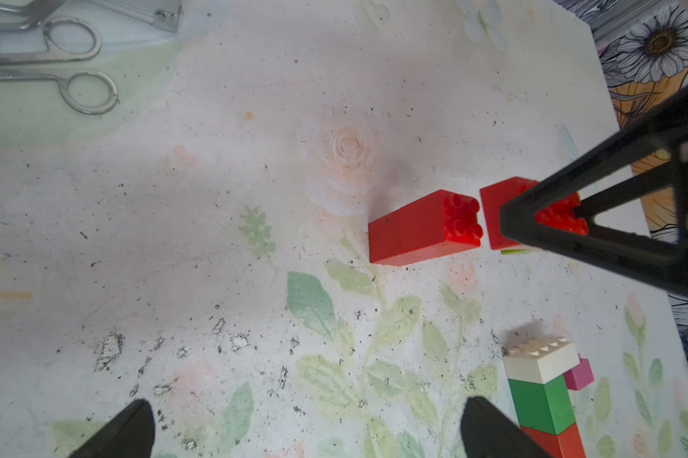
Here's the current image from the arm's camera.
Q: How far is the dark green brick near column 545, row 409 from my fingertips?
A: 280 mm
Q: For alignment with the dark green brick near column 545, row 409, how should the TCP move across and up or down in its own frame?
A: 199 mm right, 158 mm down
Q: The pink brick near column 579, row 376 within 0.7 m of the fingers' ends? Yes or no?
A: yes
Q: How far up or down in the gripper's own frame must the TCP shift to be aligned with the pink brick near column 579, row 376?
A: 153 mm down
